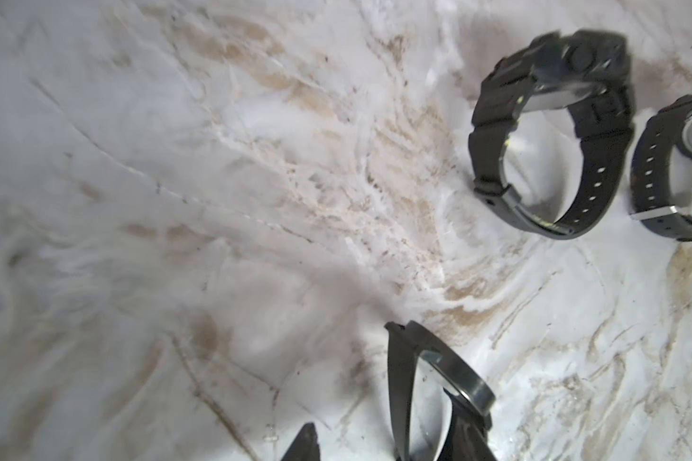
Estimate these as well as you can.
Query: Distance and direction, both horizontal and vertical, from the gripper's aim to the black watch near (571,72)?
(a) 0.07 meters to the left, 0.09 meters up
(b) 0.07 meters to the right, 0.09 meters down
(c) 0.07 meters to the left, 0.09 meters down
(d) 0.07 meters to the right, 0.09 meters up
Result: (d)
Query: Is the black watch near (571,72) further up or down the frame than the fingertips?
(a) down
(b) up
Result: (b)
